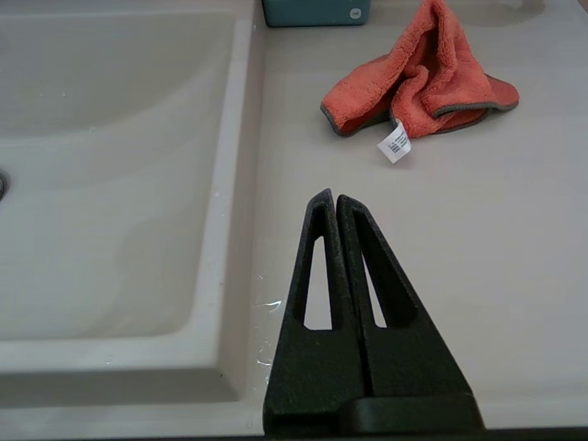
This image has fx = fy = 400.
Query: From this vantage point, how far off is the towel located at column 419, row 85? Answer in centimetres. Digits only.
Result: 30.3
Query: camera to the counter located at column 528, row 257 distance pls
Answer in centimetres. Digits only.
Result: 25.4
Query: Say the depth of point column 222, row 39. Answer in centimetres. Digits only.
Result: 35.3
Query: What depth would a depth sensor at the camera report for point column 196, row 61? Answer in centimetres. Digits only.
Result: 36.9
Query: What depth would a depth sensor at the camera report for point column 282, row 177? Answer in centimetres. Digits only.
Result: 30.7
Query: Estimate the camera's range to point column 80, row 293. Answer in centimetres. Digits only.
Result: 32.2
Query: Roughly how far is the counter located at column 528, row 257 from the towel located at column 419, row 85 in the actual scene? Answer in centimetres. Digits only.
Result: 15.0
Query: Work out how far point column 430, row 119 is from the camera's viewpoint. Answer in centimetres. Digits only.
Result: 31.1
